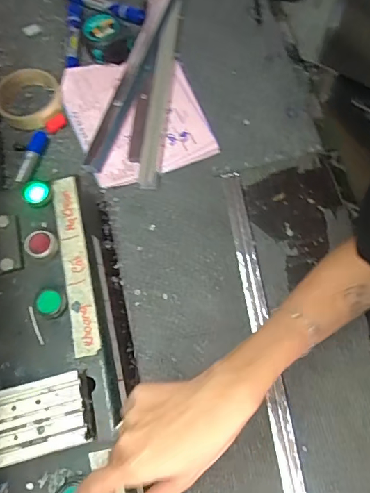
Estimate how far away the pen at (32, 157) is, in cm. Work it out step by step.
Edge pixels: (44, 131), (18, 183)
Actual size across the view ≈ 7.5 cm
Apparent size = √((44 - 18)² + (183 - 131)²) = 58 px
Focal length ≈ 430 px
Distance from the camera = focal length · actual size / apparent size = 430 · 7.5 / 58 = 55.6 cm
